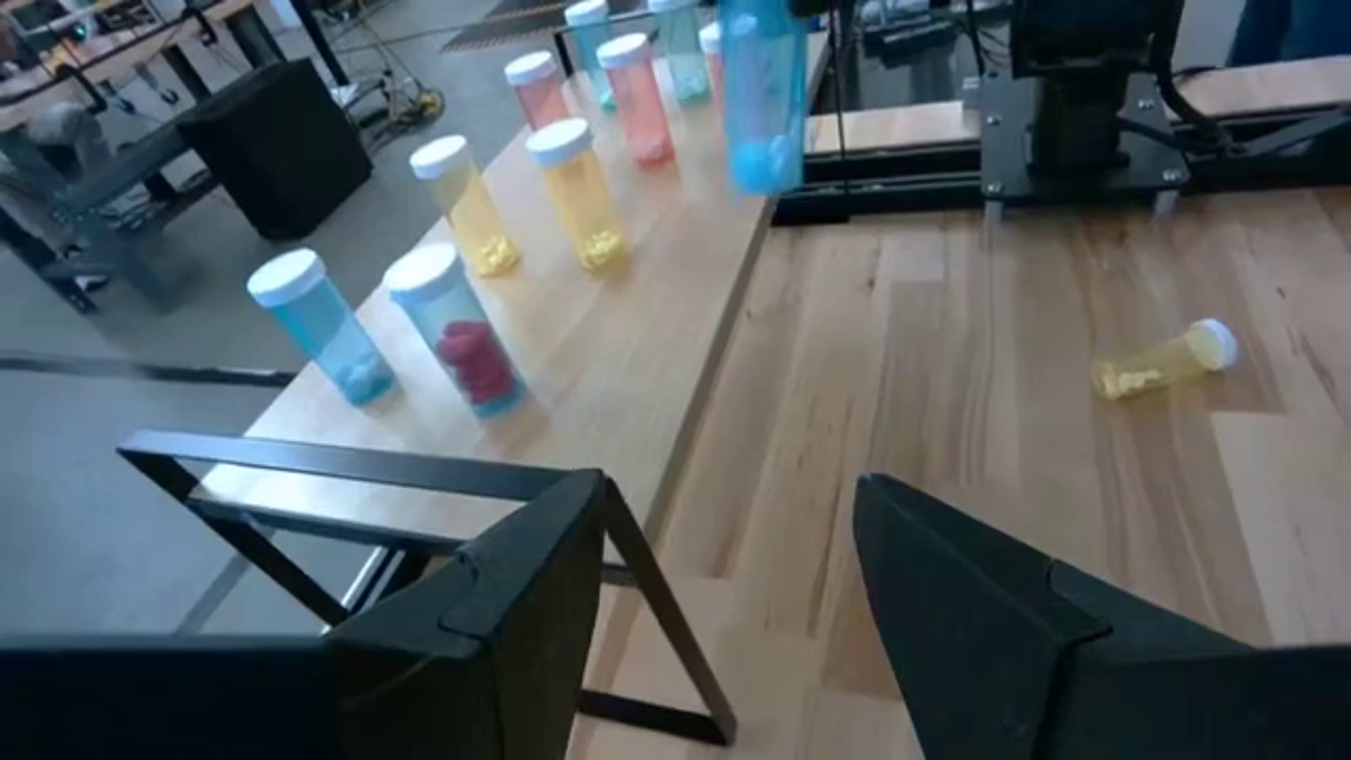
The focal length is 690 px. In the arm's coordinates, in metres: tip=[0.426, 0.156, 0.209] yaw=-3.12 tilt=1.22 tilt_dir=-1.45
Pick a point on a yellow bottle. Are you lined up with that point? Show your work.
Yellow bottle: pixel (1159, 364)
Going straight down, the gripper lands: below the image
Offset right in the image ≈ 0.195 m
Offset up in the image ≈ 0.205 m
Image right, in the arm's axes = (cos(yaw), sin(yaw)) = (cos(-3.12), sin(-3.12)) = (-1.000, -0.022)
Image up, in the arm's axes = (-sin(yaw), cos(yaw)) = (0.022, -1.000)
Move = offset right × image right + offset up × image up = 0.195 × (-1.000, -0.022) + 0.205 × (0.022, -1.000) = (-0.190, -0.209) m
Target = tip + move = (0.426, 0.156) + (-0.190, -0.209) = (0.236, -0.053) m
Distance to move = √((-0.190)² + (-0.209)²) = 0.282 m
Lined up (within 0.02 m)? 0.282 ≥ 0.02, so no
